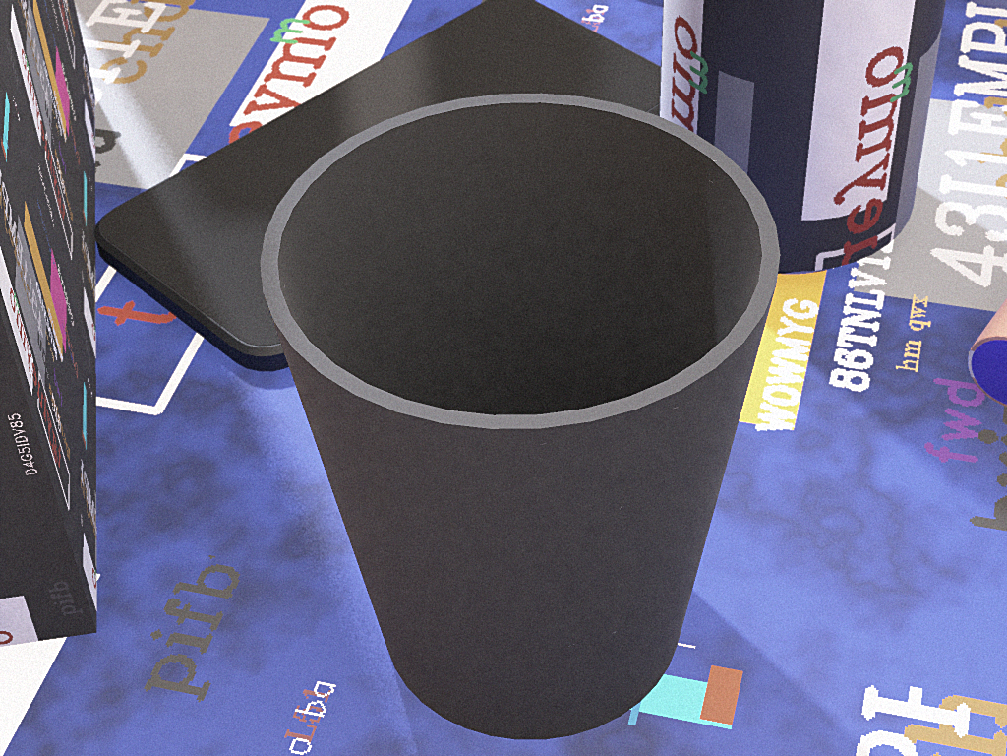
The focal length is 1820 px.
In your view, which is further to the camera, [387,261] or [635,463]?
[387,261]

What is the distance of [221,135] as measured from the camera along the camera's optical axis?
0.507 metres

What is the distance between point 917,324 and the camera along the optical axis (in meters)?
0.442

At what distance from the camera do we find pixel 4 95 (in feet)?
1.168

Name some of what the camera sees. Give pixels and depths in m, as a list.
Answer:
- cup (514, 316): 0.369 m

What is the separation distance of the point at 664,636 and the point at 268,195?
18.1 centimetres

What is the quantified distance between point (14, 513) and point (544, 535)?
114 millimetres

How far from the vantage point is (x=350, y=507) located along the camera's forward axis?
0.323 m

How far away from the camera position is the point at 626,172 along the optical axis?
1.126 ft

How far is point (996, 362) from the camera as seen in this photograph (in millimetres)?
414

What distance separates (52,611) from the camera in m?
0.374

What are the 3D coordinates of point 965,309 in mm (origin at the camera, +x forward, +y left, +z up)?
(445, -113, 17)

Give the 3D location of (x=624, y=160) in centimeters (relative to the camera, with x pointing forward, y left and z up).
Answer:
(34.2, -2.3, 4.1)

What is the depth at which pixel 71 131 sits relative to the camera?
45.4 cm

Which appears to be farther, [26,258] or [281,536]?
[281,536]

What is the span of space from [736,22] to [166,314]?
0.516 ft

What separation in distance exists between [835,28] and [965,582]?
0.123 metres

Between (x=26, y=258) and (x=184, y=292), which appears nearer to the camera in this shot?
(x=26, y=258)
